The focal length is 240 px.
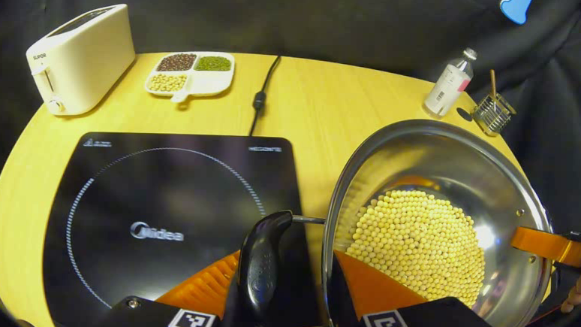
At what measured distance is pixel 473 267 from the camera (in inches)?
6.51

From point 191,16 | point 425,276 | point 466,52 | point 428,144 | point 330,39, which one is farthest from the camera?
point 330,39

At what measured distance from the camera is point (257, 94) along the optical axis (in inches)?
13.95

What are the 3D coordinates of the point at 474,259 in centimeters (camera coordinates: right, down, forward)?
(18.8, 11.6, 17.2)

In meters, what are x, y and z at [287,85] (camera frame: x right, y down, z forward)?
(-0.006, -0.162, 0.418)

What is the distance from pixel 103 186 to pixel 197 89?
0.237m

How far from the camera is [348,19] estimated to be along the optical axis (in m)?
0.407

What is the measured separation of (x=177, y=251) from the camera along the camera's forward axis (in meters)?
0.174

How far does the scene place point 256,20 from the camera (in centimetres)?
40.8

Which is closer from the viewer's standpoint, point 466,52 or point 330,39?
point 466,52

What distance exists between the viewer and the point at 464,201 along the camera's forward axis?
21.0cm

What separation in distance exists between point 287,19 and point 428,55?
0.370 metres

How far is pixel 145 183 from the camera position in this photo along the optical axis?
0.674 feet

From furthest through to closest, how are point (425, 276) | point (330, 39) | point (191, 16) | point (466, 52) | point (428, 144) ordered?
1. point (330, 39)
2. point (191, 16)
3. point (466, 52)
4. point (428, 144)
5. point (425, 276)

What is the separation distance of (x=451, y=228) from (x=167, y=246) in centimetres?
26.6

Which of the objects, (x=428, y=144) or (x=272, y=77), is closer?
(x=428, y=144)

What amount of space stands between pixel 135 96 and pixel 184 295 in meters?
0.383

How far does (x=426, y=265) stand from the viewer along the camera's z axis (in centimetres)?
16.8

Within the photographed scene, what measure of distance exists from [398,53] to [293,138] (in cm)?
39.9

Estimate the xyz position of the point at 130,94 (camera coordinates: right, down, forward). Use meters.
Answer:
(-0.279, -0.132, 0.332)

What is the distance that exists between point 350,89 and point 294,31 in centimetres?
18.7

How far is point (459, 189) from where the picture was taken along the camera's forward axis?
21.2cm
